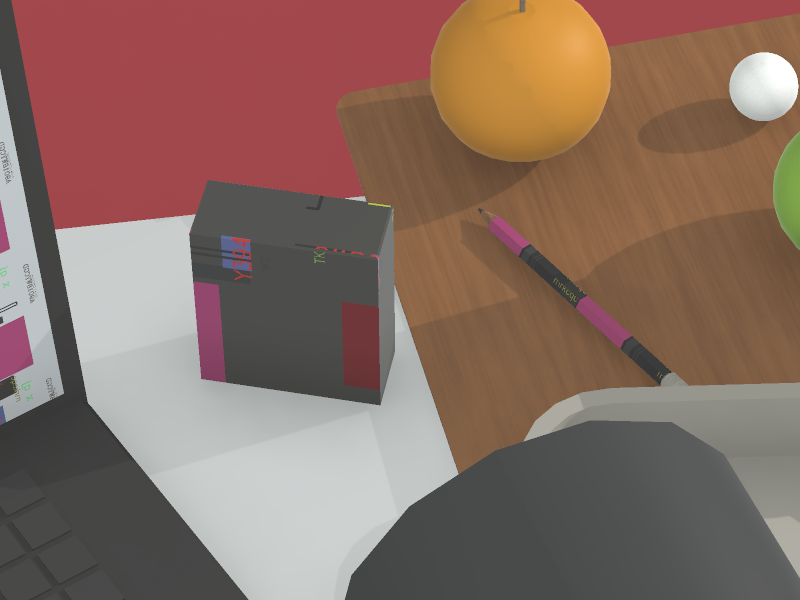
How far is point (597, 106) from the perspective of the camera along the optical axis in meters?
1.218

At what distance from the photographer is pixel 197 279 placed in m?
1.124

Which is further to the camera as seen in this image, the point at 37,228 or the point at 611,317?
the point at 611,317

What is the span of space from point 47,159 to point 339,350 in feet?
1.825

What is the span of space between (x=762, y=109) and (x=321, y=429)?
0.240 metres

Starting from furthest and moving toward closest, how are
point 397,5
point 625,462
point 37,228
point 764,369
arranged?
point 397,5 > point 764,369 > point 37,228 > point 625,462

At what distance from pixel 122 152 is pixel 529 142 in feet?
1.631

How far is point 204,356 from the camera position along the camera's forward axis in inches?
45.51

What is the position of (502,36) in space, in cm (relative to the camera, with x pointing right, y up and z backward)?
(4.1, 10.5, -120.0)

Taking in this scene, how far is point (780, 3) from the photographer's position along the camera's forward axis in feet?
5.421

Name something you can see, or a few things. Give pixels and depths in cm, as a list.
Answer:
- ball (763, 86): 124.0 cm
- box (294, 291): 111.9 cm

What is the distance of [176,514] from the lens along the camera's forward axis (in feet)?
3.633

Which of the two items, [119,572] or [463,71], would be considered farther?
[463,71]

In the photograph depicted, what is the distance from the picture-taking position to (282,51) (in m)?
1.625

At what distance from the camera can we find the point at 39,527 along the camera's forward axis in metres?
1.102

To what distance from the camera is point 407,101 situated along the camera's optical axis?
1.271 metres

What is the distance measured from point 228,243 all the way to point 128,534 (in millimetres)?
112

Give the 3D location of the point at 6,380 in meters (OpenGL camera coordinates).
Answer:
(-0.145, -0.030, -1.115)
